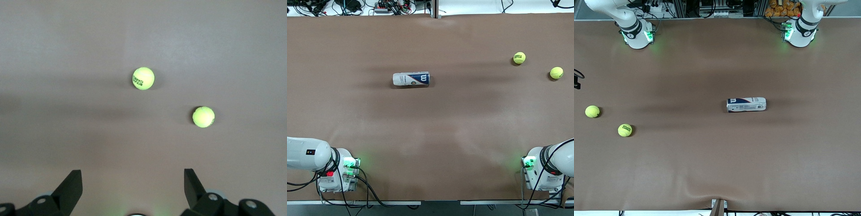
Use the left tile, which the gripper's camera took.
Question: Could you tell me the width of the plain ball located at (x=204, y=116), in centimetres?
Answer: About 7.0 centimetres.

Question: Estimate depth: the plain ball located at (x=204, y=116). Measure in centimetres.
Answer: 53.9 centimetres.

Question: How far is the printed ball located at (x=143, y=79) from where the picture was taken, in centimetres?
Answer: It's about 51.1 centimetres away.

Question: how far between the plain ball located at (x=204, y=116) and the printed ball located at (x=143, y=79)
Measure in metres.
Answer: About 0.220 metres apart.

